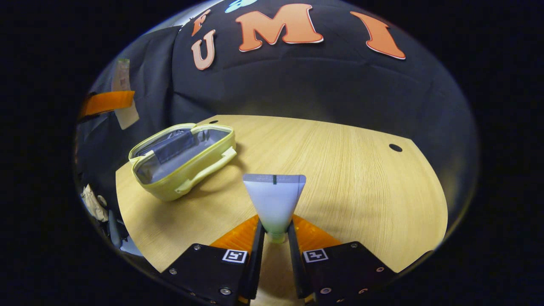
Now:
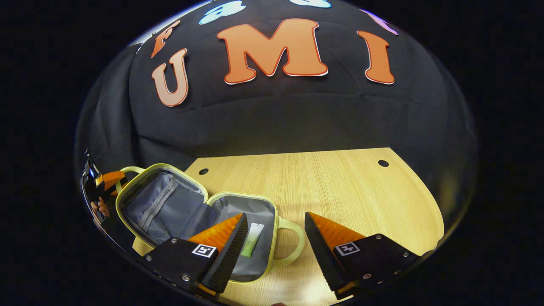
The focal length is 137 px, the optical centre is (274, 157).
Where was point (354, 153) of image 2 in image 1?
[363, 130]
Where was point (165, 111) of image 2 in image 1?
[197, 74]
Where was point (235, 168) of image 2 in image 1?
[238, 123]
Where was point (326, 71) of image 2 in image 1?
[321, 39]
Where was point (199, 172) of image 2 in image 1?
[210, 124]
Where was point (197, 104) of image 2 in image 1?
[220, 67]
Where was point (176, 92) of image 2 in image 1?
[206, 59]
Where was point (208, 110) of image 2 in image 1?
[227, 72]
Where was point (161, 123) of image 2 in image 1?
[192, 83]
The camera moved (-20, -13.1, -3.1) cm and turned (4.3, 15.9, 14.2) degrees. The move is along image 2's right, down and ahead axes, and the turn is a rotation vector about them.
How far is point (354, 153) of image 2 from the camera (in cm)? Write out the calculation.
In image 1: (363, 130)
Lens distortion: too large to triangulate
Depth by eye ≈ 57.2 cm
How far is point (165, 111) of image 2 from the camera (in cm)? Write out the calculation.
In image 1: (197, 74)
Lens distortion: too large to triangulate
Depth by eye ≈ 48.2 cm
